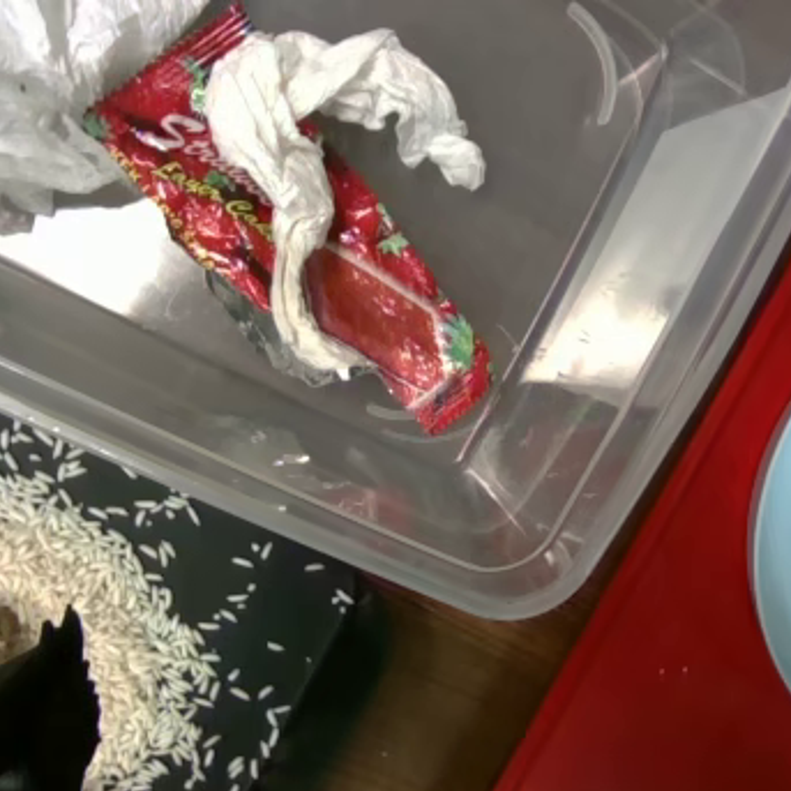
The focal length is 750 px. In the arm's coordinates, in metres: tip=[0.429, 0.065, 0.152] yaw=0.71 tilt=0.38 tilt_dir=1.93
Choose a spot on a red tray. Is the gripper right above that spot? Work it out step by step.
Red tray: at (665, 741)
Where the gripper would land: (410, 557)
Error right in the image ≈ 0.105 m
Error up in the image ≈ -0.105 m
Image right, in the arm's axes = (cos(yaw), sin(yaw)) = (cos(0.71), sin(0.71)) = (0.758, 0.652)
Image up, in the arm's axes = (-sin(yaw), cos(yaw)) = (-0.652, 0.758)
Move = error right × image right + error up × image up = 0.105 × (0.758, 0.652) + (-0.105) × (-0.652, 0.758) = (0.148, -0.011) m
Target = tip + move = (0.429, 0.065) + (0.148, -0.011) = (0.577, 0.054) m
Length of the move = √(0.148² + (-0.011)²) = 0.148 m
Lined up (within 0.02 m)? 0.148 ≥ 0.02, so no
